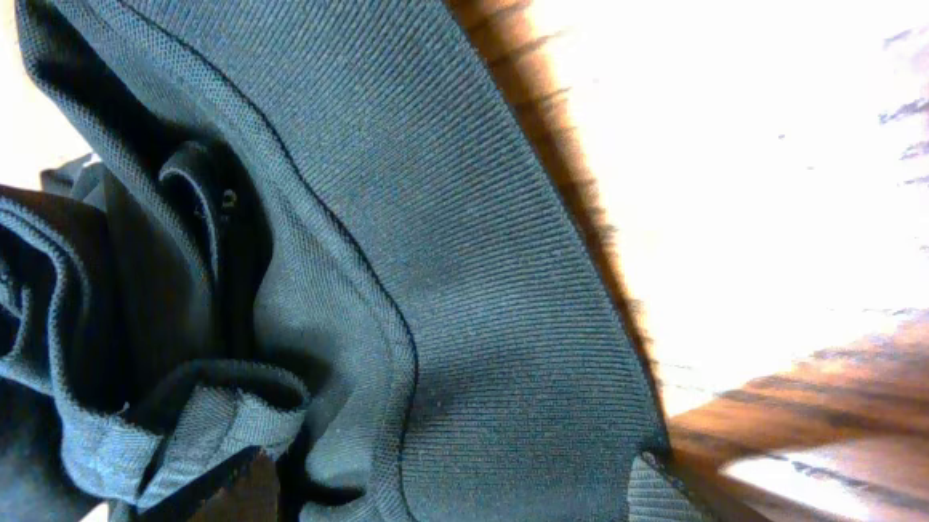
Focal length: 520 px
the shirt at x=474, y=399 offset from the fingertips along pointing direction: 0.8 in
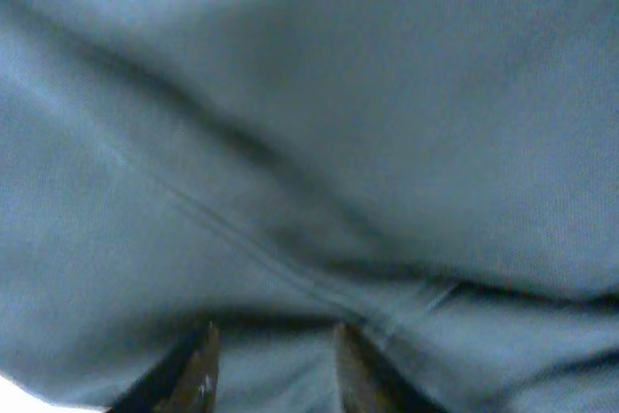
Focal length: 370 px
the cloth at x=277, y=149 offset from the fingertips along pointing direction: 2.0 in
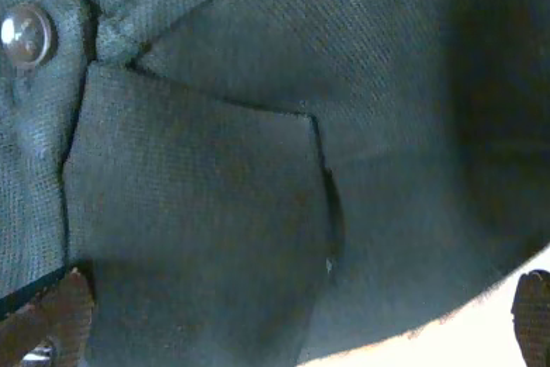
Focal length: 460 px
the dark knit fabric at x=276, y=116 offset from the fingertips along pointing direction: 0.9 in
